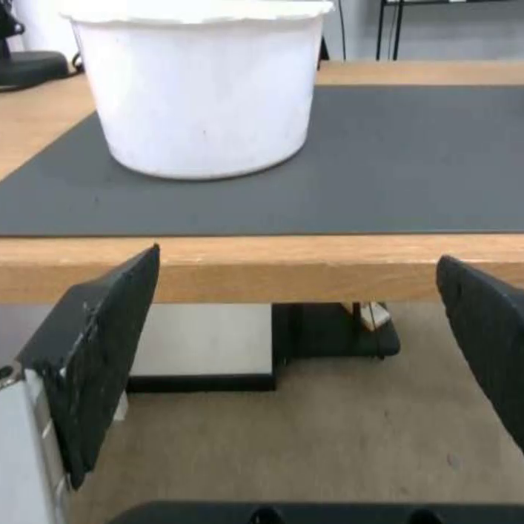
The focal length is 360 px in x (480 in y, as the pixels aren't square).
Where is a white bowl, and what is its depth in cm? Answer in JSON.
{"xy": [199, 84], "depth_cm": 25.9}
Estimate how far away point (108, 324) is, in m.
0.096
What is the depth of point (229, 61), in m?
0.257
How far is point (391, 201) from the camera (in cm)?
27.7
